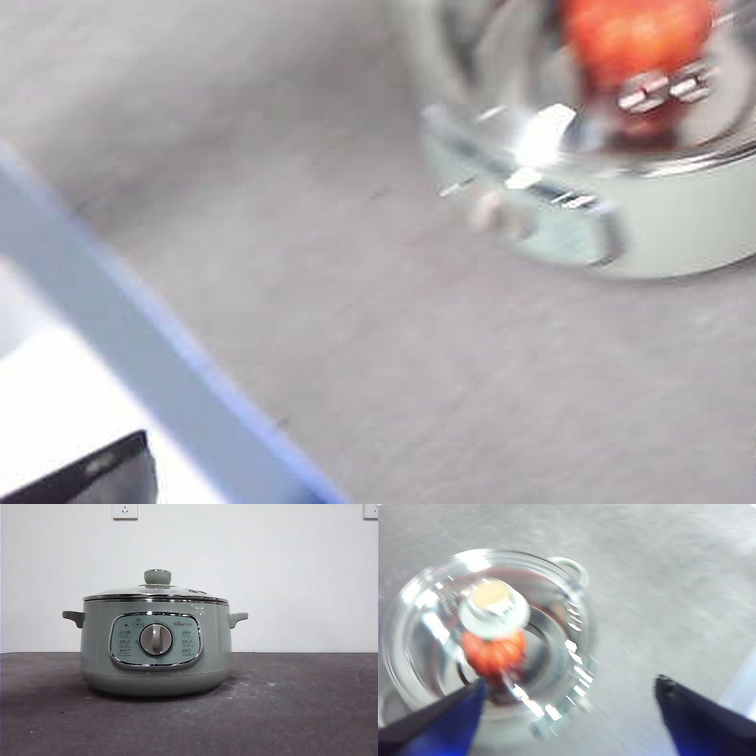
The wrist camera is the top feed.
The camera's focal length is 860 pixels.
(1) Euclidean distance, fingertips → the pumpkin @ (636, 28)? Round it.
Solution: About 14 in.
